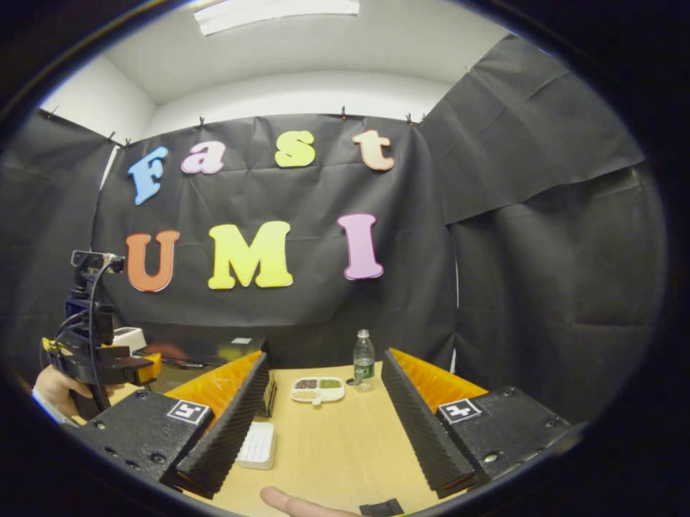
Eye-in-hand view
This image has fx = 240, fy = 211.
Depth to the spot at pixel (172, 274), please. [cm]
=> Looks like 81.4 cm.
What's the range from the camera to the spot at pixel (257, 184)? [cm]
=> Around 96.9 cm.
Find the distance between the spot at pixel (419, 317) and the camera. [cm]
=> I'd say 97.1 cm.
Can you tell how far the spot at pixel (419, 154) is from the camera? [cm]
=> Depth: 111.8 cm.
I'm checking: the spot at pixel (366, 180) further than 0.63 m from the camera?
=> yes
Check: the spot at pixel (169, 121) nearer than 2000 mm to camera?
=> yes
